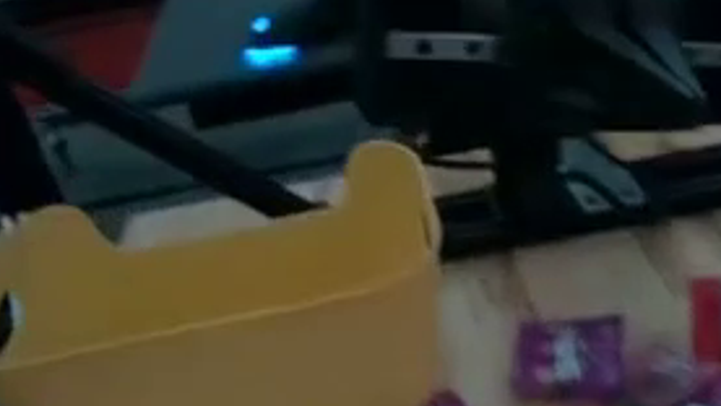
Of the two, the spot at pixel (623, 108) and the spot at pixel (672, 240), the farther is the spot at pixel (672, 240).
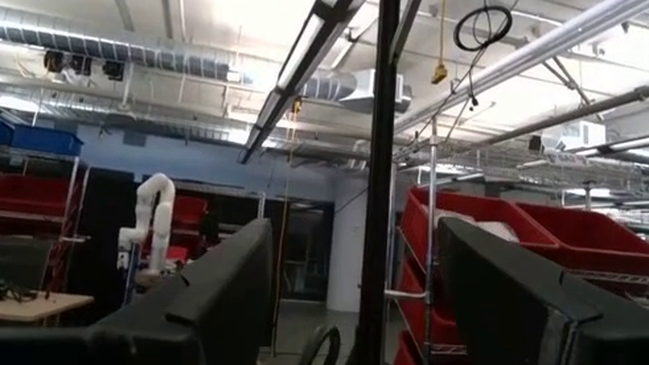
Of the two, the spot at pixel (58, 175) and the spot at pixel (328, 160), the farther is the spot at pixel (328, 160).
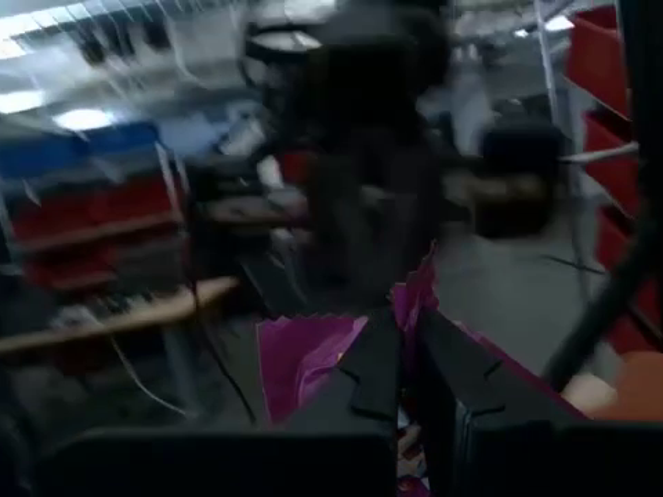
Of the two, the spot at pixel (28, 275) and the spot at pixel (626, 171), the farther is the spot at pixel (28, 275).
